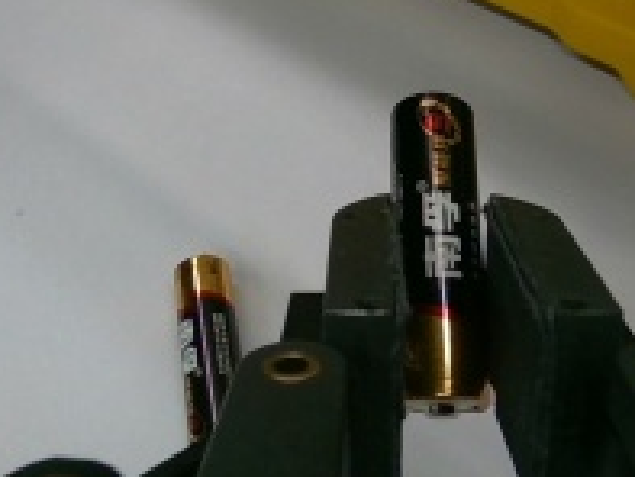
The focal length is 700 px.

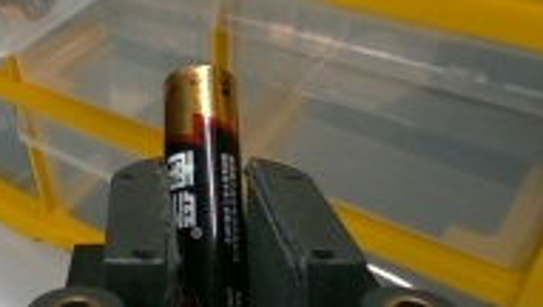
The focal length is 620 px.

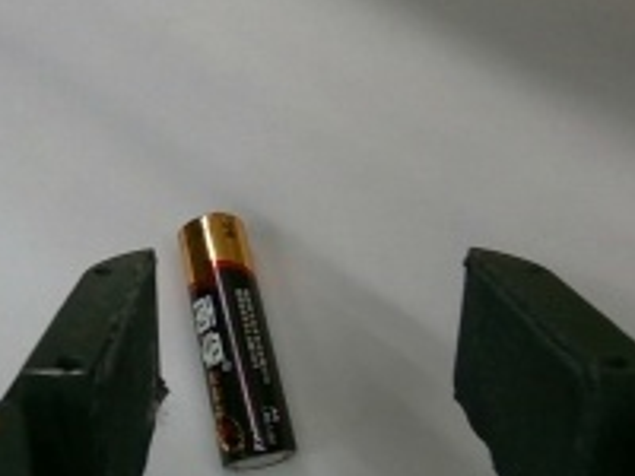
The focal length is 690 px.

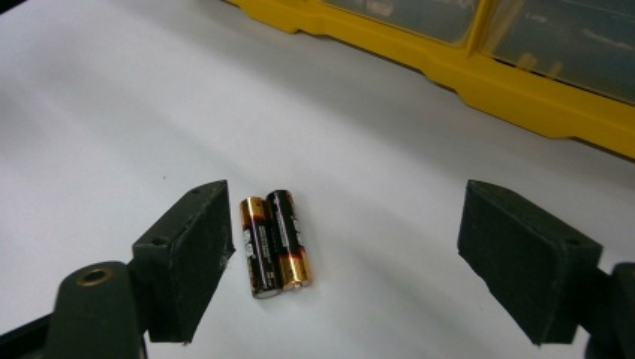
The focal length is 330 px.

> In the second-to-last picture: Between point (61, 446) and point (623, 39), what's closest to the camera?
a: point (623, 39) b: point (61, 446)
b
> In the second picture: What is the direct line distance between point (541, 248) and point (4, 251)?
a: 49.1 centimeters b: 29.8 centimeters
b
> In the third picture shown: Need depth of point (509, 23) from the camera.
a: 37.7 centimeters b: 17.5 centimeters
b
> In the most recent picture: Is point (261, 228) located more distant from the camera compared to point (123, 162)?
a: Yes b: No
b
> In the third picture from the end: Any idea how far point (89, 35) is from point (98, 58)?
1.1 centimeters
